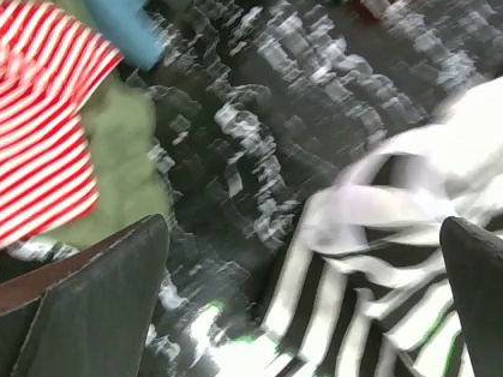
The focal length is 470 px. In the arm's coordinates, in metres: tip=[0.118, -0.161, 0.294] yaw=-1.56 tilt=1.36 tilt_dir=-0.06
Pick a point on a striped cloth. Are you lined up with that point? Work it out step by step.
Striped cloth: pixel (15, 67)
Where the gripper would land if lowered straight down: (200, 341)
Offset right in the picture ≈ -0.162 m
Offset up in the picture ≈ 0.161 m
Picture right, in the arm's axes = (cos(yaw), sin(yaw)) = (cos(-1.56), sin(-1.56)) = (0.011, -1.000)
Picture up, in the arm's axes = (-sin(yaw), cos(yaw)) = (1.000, 0.011)
Move = offset right · picture right + offset up · picture up = -0.162 · (0.011, -1.000) + 0.161 · (1.000, 0.011) = (0.159, 0.164) m
Goal = tip + move = (0.118, -0.161) + (0.159, 0.164) = (0.277, 0.003) m
Length of the move = √(0.159² + 0.164²) = 0.228 m
Lined up (within 0.02 m)? 0.228 ≥ 0.02, so no
